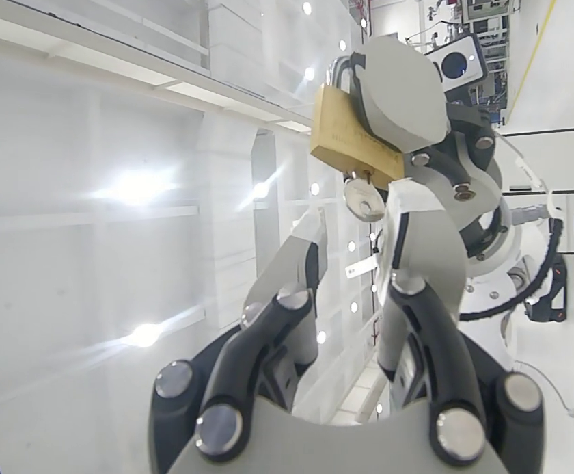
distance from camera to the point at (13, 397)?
2.4 m

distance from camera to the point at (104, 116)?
2.9 m

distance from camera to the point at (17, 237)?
2.5 m

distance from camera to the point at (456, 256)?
0.1 m

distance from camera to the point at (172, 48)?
3.3 m

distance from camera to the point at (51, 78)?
2.6 m

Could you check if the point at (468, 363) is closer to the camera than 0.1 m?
Yes

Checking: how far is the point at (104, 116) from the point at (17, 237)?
1.2 m

